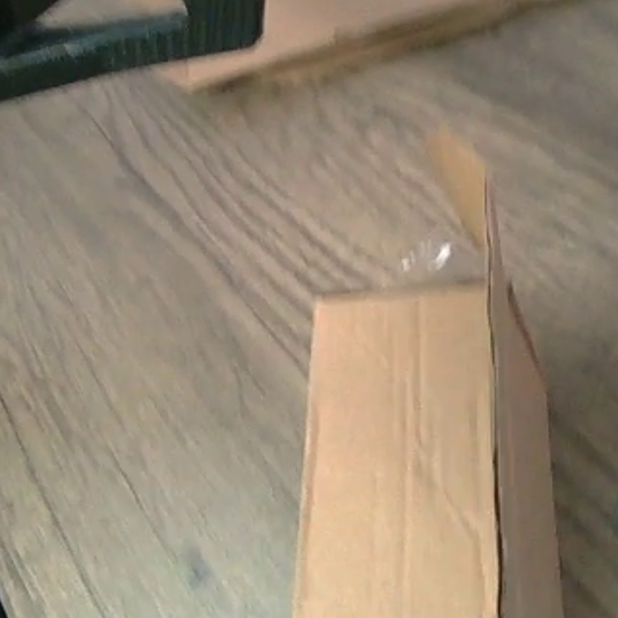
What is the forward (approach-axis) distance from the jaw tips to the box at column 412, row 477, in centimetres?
8.3 centimetres
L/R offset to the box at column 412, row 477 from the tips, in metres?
right 0.037 metres
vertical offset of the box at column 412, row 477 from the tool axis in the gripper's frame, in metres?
down 0.082 metres
